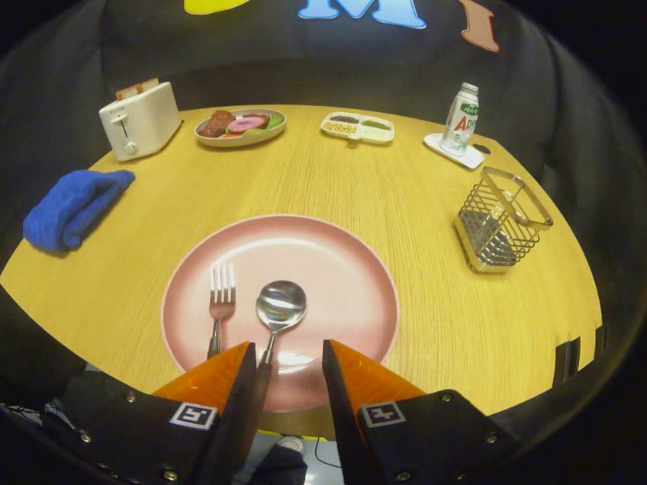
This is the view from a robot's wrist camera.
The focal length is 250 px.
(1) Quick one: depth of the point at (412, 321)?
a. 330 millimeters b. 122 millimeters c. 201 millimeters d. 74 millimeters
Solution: c
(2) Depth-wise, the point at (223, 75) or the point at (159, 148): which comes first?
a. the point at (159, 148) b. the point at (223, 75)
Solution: a
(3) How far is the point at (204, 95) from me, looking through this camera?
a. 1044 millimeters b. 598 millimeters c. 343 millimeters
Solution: b
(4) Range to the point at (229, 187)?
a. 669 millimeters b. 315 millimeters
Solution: b
